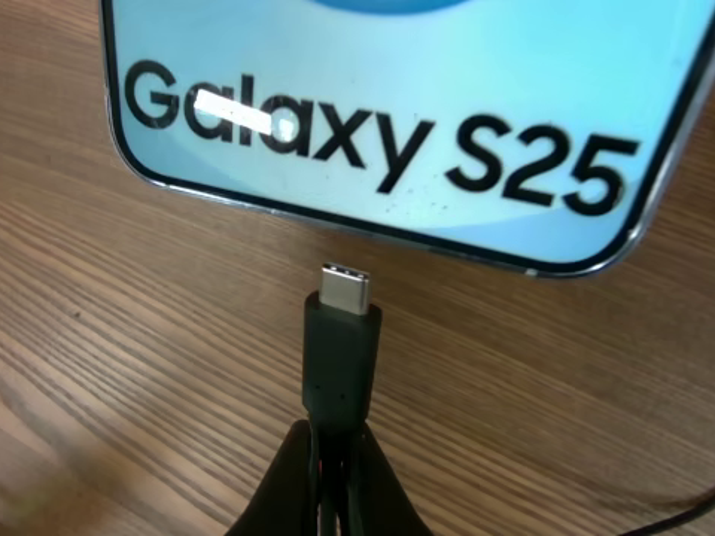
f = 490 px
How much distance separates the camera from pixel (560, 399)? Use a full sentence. The estimated depth of pixel (560, 399) from the camera is 241 mm.
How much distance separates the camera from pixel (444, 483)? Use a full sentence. The estimated depth of pixel (444, 483) from the camera is 251 mm.
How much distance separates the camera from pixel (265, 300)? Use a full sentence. The estimated depth of pixel (265, 300) from the camera is 274 mm.
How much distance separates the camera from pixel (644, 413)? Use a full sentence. The estimated depth of pixel (644, 413) from the camera is 233 mm.
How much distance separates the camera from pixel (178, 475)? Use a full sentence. The estimated depth of pixel (178, 475) from the camera is 284 mm.
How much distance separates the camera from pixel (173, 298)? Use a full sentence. The estimated depth of pixel (173, 298) from the camera is 286 mm.
